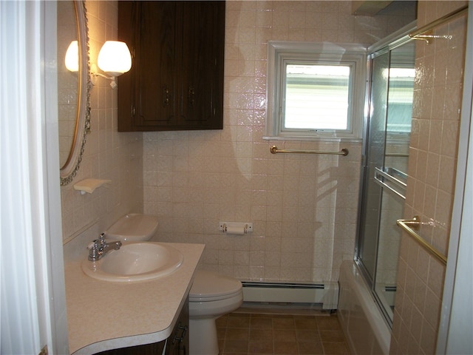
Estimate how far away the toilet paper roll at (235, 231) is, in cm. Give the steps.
Edges: (226, 230), (244, 231)
Real span ≈ 13.0 cm
Span in pixels = √((244 − 226)² + (231 − 230)²) = 18 px
Focal length ≈ 430 px
Distance = focal length × real span / span in pixels = 430 × 13.0 / 18 = 310.6 cm
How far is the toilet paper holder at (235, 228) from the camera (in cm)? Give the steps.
Edges: (218, 227), (252, 229)
Real span ≈ 24.0 cm
Span in pixels = √((252 − 218)² + (229 − 227)²) = 34 px
Distance = focal length × real span / span in pixels = 430 × 24.0 / 34 = 303.5 cm
